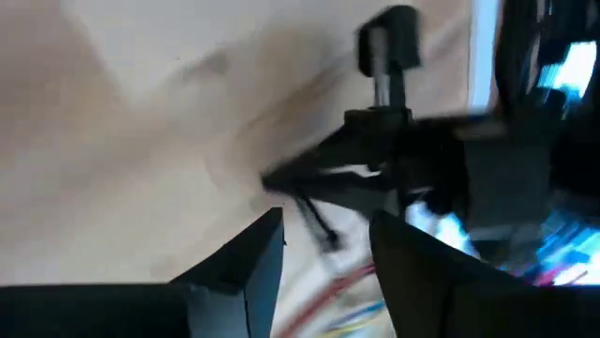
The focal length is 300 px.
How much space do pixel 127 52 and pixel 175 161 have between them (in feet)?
0.18

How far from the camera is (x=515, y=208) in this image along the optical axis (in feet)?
0.48

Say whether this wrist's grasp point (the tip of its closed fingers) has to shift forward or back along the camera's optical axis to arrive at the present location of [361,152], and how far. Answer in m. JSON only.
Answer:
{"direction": "forward", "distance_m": 0.070}

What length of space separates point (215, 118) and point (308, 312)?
8.22 inches

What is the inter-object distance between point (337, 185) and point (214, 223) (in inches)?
3.12

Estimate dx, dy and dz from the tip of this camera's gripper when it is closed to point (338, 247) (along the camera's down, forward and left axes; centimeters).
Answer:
(5.5, 18.5, -2.7)

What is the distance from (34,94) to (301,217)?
0.18 meters

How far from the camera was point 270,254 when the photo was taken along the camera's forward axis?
0.07 metres

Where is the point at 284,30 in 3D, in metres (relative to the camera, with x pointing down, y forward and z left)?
(-0.085, 0.185, 0.009)

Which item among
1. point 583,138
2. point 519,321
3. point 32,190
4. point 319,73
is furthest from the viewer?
point 319,73

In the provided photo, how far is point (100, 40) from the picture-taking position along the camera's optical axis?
0.408ft

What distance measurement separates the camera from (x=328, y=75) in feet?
0.73

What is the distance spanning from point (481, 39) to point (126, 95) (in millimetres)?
428

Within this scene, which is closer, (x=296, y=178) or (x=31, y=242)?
(x=31, y=242)

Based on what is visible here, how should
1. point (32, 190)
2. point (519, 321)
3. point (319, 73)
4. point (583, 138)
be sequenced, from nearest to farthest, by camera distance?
1. point (519, 321)
2. point (32, 190)
3. point (583, 138)
4. point (319, 73)

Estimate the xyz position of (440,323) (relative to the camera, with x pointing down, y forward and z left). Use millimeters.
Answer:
(32, 63, -29)

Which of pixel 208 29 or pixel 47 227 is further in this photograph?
pixel 208 29

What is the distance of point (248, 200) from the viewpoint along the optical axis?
0.20m

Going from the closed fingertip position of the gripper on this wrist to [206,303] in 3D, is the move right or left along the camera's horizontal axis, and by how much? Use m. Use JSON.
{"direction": "left", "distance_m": 0.022}

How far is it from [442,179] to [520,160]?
0.124 ft

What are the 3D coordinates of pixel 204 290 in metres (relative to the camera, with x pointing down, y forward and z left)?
(0.015, 0.037, 0.012)

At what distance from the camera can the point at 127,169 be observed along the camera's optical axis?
0.14 metres

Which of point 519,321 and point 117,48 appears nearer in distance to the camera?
point 519,321

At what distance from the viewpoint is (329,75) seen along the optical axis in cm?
22.3

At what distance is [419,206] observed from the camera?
18.0cm

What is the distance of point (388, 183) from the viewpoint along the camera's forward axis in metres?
0.18

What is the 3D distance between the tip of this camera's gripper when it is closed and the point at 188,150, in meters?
0.09
